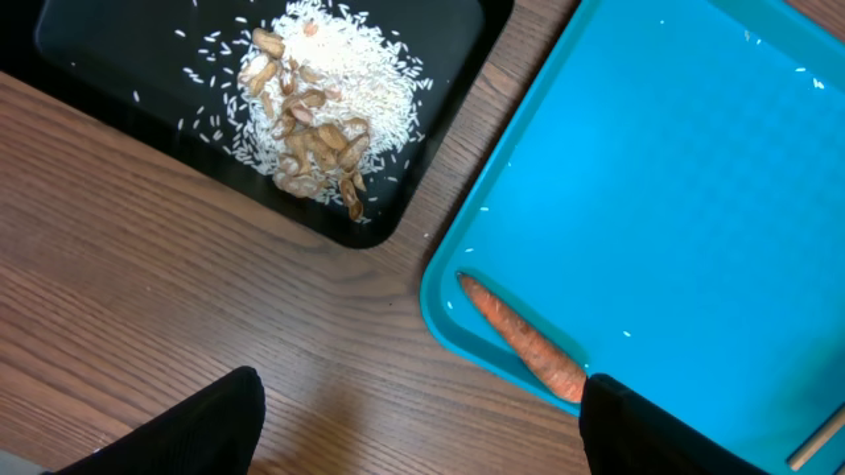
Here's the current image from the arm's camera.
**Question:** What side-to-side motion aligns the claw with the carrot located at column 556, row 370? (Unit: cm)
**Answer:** right: 9.2

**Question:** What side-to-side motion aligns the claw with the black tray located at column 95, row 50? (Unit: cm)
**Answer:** left: 20.9

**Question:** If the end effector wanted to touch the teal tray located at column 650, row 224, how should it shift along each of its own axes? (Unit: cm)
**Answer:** right: 16.1; down: 5.3; forward: 20.6

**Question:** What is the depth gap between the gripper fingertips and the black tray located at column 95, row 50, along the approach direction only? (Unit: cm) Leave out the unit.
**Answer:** 22.4

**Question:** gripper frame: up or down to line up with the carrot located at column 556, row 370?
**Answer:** down

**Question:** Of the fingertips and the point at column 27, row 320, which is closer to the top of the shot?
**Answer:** the point at column 27, row 320

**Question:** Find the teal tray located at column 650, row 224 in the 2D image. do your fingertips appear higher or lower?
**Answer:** lower

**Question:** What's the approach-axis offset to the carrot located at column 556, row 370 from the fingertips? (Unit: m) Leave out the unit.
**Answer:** 0.155

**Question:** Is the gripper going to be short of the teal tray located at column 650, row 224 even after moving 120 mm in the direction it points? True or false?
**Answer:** true

